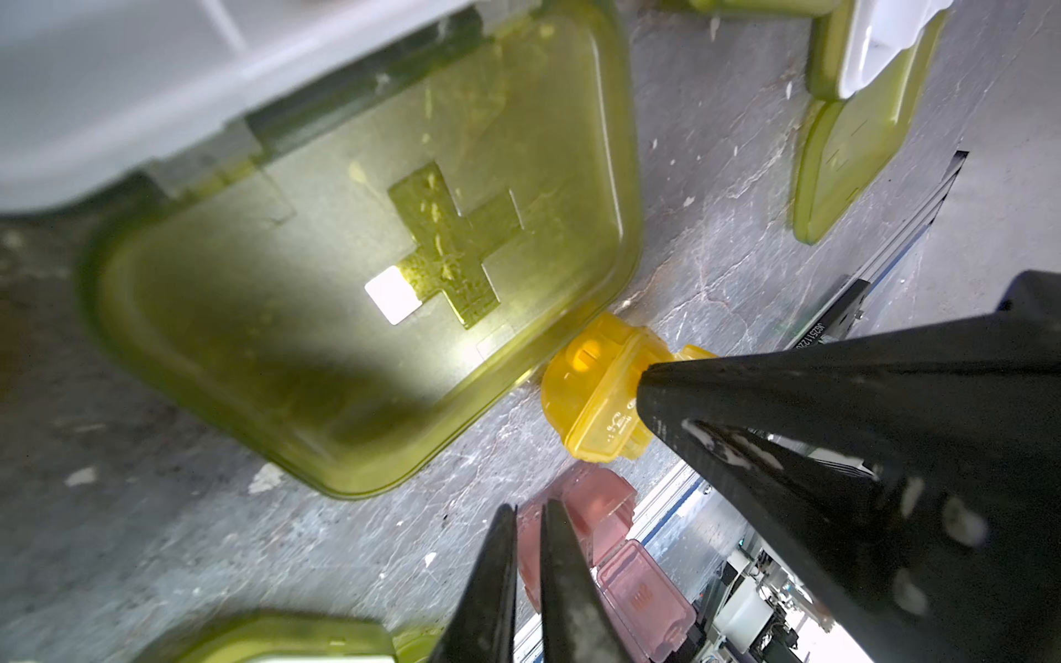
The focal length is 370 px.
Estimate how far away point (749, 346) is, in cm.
23.9
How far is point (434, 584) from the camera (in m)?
0.139
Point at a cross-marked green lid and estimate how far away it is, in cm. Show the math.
Pixel: (359, 282)
Edge pixels: (169, 394), (631, 112)
Apparent size = √((631 − 169)² + (394 − 112)²) = 541 px
True size ≈ 10.8 cm
Depth = focal length × true size / apparent size = 370 × 10.8 / 541 = 7.4 cm
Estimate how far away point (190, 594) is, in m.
0.082
